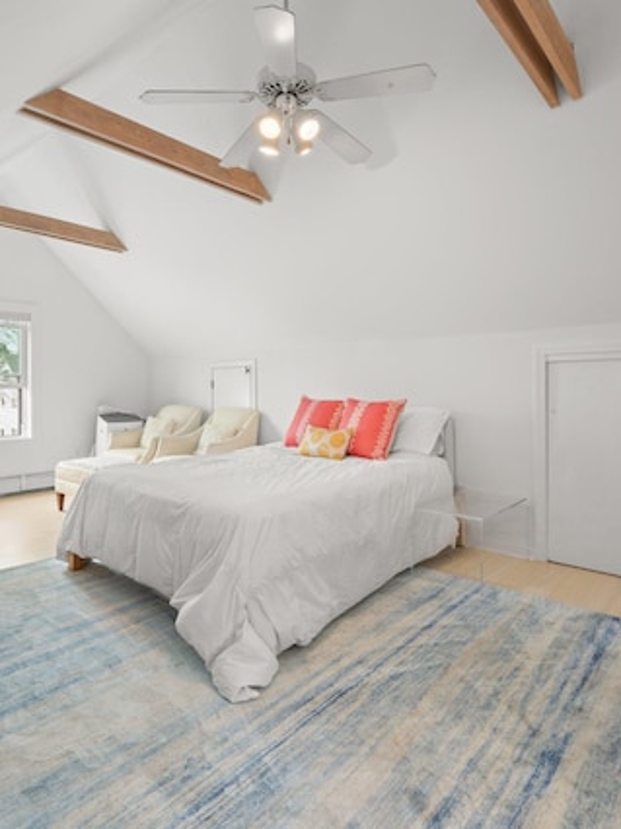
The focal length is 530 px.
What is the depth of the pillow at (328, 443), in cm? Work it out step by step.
Endpoints: (299, 441), (349, 445)
Real size ≈ 34.1 cm
Size in the image = √((349 - 299)² + (445 - 441)²) = 50 px
Distance = focal length × real size / size in the image = 530 × 34.1 / 50 = 361.5 cm
